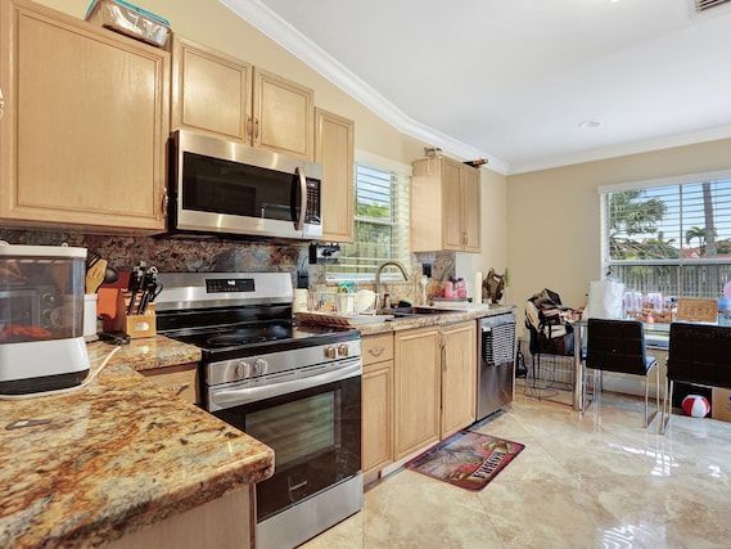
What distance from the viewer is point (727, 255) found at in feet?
12.1

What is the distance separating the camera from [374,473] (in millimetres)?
2347

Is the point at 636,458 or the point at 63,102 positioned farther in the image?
the point at 636,458

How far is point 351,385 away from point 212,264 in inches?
40.1

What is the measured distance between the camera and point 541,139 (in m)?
4.19

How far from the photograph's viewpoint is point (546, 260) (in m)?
4.85

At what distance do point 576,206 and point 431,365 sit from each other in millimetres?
3200

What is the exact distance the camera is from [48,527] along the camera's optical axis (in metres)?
0.46

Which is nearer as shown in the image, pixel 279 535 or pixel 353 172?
pixel 279 535

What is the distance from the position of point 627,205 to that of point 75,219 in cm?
487

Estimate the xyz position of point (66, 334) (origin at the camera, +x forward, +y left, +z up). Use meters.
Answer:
(1.08, 0.79, -0.16)

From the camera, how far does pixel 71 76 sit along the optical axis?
1.53m

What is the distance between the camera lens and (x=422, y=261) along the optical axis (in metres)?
3.77

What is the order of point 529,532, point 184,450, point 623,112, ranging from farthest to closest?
1. point 623,112
2. point 529,532
3. point 184,450

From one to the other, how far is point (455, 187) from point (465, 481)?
7.99ft

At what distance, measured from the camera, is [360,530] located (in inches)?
76.3

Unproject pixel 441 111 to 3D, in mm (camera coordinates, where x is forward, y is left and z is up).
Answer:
(3534, -683, 1461)

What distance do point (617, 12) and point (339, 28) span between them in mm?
1589

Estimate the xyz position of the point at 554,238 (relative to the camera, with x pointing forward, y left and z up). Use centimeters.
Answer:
(480, -233, 44)

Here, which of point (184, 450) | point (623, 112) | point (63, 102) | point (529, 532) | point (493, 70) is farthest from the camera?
point (623, 112)

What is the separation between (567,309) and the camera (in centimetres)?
407

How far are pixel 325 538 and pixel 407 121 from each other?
10.6 feet

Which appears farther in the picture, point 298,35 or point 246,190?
point 298,35
